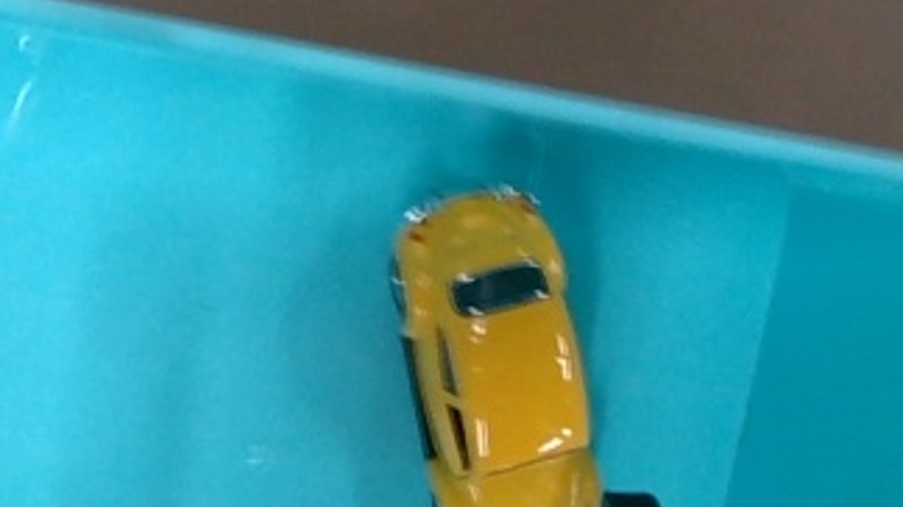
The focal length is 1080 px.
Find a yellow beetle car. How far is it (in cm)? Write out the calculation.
Pixel: (494, 363)
Edge pixels: (415, 390), (581, 357)
Size in the image = √((581 - 415)² + (390 - 357)²) = 169 px
Physical size ≈ 4.4 cm
Distance = focal length × physical size / size in the image = 1080 × 4.4 / 169 = 28.1 cm
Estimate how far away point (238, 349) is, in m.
0.30
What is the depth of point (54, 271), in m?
0.29
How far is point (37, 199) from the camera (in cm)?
28.3
